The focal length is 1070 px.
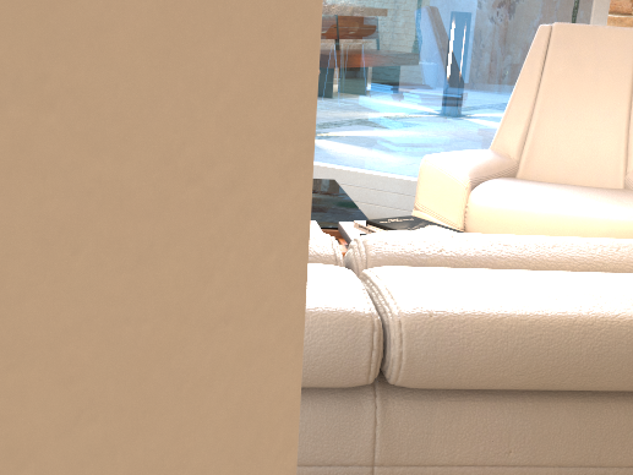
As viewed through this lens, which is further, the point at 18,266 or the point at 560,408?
the point at 560,408

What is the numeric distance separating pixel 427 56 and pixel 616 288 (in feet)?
13.5

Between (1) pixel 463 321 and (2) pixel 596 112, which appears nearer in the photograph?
(1) pixel 463 321

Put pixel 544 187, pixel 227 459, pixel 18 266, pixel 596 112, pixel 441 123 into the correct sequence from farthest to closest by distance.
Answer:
pixel 441 123 > pixel 596 112 > pixel 544 187 > pixel 227 459 > pixel 18 266

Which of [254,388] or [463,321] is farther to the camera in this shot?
[463,321]

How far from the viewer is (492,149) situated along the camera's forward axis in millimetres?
4372

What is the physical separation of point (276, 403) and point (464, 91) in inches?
181

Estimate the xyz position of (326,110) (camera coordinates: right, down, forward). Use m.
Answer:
(0.05, -0.62, 5.60)

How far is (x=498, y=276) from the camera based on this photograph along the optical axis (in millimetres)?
1280

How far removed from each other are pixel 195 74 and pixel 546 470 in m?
0.77

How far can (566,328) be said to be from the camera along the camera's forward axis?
1158mm

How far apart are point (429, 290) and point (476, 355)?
0.33ft

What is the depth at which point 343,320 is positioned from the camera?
3.70ft

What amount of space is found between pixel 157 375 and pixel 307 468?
0.60 metres

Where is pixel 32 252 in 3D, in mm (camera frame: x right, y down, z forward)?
(-131, 8, 503)

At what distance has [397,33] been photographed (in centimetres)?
533

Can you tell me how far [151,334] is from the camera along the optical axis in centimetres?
58

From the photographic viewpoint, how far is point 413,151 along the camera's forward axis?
5366 mm

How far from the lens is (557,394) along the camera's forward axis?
1206 mm

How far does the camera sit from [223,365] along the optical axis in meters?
0.65

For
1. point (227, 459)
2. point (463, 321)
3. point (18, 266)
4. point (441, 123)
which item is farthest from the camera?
point (441, 123)

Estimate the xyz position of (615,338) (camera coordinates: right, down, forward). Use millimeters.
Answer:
(327, 109, 1163)

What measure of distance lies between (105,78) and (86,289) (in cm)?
10
